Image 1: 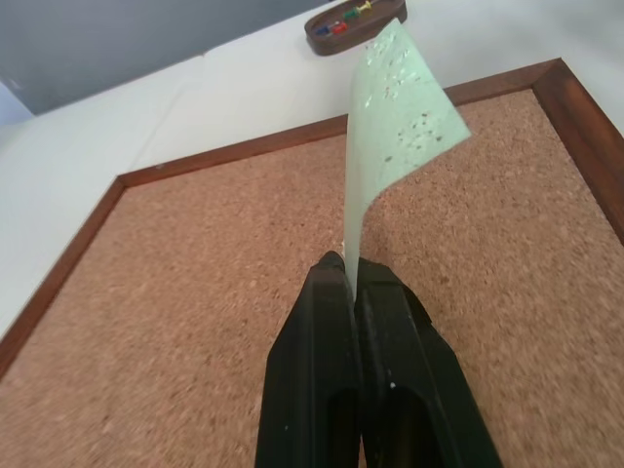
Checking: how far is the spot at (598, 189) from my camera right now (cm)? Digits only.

13.5

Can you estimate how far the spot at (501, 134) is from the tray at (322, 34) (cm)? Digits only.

23.8

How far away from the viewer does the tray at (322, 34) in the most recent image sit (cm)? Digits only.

35.0

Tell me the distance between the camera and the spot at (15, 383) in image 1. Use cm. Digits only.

17.4

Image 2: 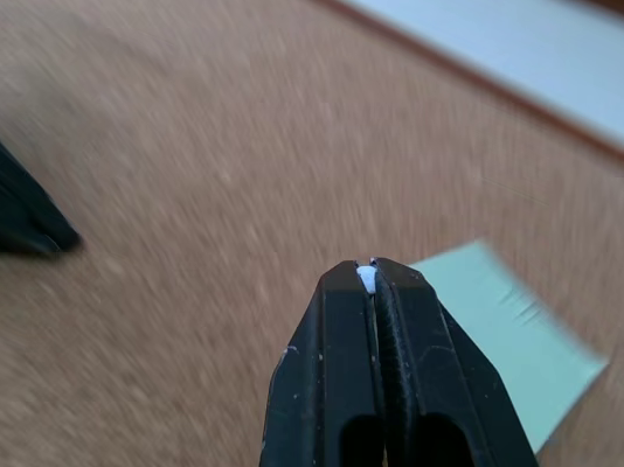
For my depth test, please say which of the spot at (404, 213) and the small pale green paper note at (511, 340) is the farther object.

spot at (404, 213)

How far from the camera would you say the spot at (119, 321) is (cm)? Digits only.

12.3

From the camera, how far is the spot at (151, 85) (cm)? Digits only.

19.9

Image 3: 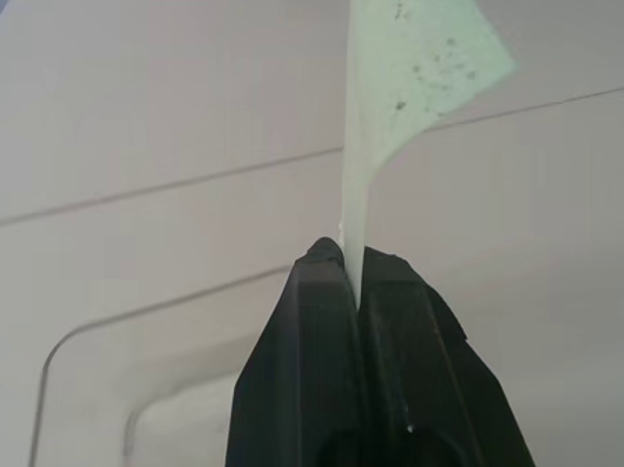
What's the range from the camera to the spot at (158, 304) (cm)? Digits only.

25.5

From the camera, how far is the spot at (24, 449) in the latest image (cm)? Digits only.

21.9

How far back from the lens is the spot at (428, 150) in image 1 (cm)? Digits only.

6.8

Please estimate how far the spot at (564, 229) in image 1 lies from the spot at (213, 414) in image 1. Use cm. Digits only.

13.6

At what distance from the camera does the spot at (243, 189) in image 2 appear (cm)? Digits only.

16.3

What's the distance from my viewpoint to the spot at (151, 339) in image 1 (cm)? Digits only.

16.3

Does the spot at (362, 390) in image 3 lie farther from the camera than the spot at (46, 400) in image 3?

No.

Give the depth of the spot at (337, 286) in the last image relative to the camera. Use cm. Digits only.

7.5

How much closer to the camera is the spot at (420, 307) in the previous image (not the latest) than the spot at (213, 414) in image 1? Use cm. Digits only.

5.4

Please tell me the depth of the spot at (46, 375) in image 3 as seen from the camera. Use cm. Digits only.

24.0

